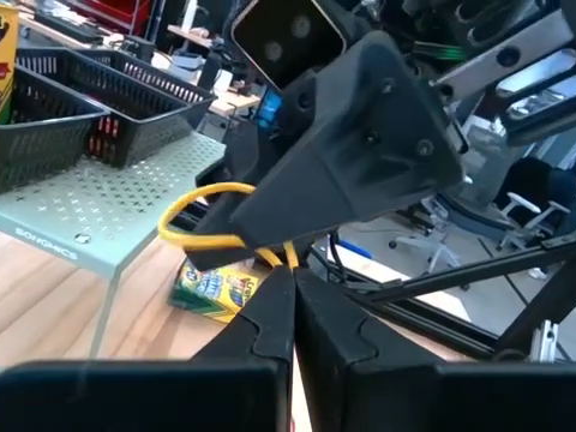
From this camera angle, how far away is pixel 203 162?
42.9cm

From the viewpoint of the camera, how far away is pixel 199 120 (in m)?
0.492

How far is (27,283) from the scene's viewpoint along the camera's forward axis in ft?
1.212

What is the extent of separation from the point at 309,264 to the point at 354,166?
0.493 m

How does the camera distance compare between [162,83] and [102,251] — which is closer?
[102,251]

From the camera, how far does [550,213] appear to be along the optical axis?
322.4 cm

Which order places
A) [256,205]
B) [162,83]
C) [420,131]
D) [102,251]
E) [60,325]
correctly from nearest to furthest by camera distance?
[256,205]
[420,131]
[102,251]
[60,325]
[162,83]

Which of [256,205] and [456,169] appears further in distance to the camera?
[456,169]

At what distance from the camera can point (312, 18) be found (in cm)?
17.0

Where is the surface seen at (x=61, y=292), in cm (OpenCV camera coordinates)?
(-23.3, 7.8, 37.9)

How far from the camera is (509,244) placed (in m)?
3.142

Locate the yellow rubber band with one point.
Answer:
(213,216)

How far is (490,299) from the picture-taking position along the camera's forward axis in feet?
10.066

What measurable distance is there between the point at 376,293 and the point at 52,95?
48.4 cm

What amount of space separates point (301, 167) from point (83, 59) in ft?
1.250

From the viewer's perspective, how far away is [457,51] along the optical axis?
142mm

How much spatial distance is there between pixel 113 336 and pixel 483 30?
37.2cm

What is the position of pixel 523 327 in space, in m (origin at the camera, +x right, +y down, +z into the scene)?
(0.343, 0.163, 0.591)
